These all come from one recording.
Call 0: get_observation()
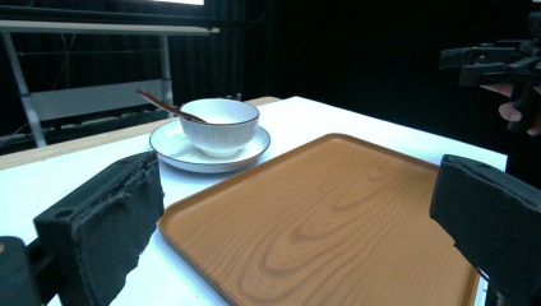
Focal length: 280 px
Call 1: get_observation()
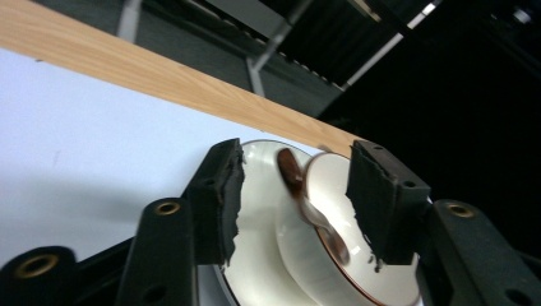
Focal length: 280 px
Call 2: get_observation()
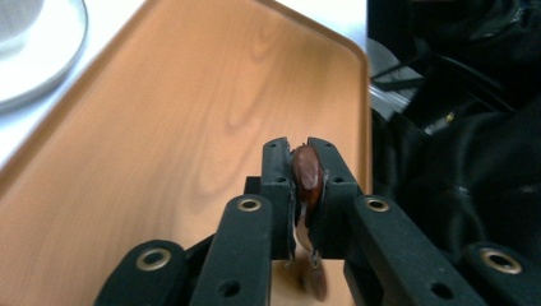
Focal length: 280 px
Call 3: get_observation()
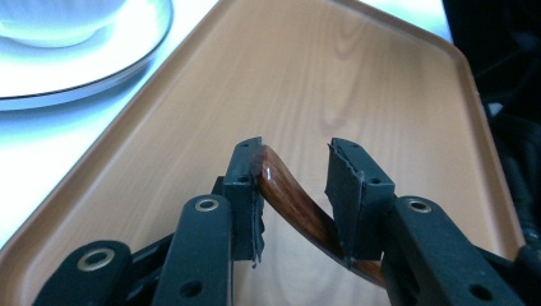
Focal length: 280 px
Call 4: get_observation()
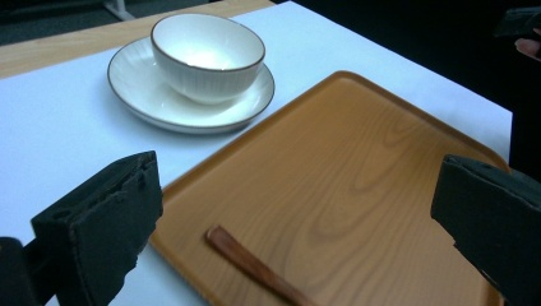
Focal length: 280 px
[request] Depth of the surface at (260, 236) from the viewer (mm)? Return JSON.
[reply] {"result_mm": 226}
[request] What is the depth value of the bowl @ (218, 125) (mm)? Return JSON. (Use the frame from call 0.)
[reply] {"result_mm": 356}
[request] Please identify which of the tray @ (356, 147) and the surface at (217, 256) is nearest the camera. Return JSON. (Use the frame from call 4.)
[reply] {"result": "surface at (217, 256)"}
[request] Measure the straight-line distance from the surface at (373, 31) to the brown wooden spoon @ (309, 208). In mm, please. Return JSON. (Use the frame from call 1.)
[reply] {"result_mm": 2498}
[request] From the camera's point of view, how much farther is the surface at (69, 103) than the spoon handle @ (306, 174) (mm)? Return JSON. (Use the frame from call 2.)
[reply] {"result_mm": 124}
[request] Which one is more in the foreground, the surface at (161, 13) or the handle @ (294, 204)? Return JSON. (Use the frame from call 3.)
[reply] {"result": "handle @ (294, 204)"}
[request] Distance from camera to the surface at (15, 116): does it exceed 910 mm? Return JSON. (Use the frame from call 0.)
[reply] {"result": true}
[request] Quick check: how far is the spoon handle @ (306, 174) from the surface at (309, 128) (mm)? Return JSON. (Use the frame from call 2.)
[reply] {"result_mm": 214}
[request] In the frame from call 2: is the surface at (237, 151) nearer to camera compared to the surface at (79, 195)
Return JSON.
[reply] {"result": false}
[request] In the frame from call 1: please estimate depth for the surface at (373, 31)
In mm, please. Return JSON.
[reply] {"result_mm": 2274}
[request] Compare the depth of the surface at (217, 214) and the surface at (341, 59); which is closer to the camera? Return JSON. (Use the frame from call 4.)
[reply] {"result": "surface at (217, 214)"}
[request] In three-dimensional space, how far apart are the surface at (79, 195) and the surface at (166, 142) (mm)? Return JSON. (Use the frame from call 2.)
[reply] {"result_mm": 70}
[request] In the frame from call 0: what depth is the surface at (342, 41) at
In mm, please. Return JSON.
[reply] {"result_mm": 1331}
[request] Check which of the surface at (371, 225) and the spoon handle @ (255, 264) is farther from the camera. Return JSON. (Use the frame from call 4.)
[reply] {"result": "surface at (371, 225)"}
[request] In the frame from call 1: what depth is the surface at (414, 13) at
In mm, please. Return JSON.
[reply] {"result_mm": 2178}
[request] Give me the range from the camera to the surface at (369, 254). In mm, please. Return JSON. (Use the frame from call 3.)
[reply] {"result_mm": 79}
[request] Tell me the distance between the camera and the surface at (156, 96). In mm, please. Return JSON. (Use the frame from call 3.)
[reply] {"result_mm": 177}
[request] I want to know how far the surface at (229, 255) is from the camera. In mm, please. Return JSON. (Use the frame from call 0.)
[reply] {"result_mm": 252}
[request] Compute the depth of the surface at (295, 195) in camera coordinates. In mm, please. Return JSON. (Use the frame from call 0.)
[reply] {"result_mm": 348}
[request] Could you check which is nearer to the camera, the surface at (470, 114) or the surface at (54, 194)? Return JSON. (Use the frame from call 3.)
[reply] {"result": "surface at (54, 194)"}
